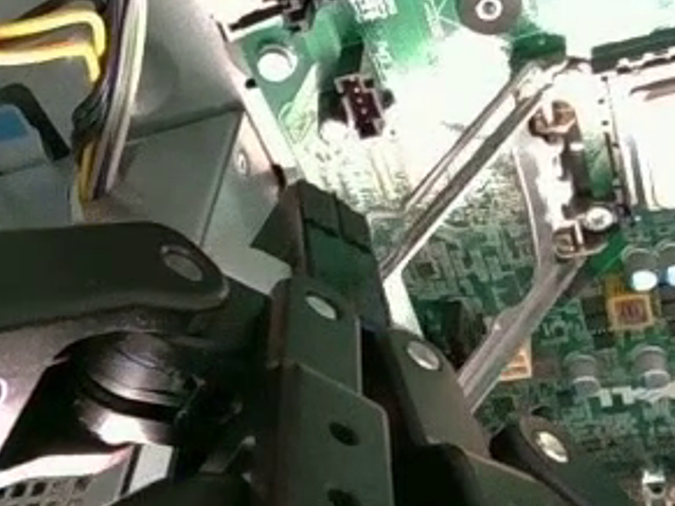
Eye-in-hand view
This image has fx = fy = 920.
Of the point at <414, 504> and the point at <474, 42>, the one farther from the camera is the point at <474, 42>.
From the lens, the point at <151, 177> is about 20.1 centimetres away.
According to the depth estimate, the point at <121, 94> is 18.3 centimetres from the camera.
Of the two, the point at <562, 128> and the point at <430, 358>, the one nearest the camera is the point at <430, 358>.
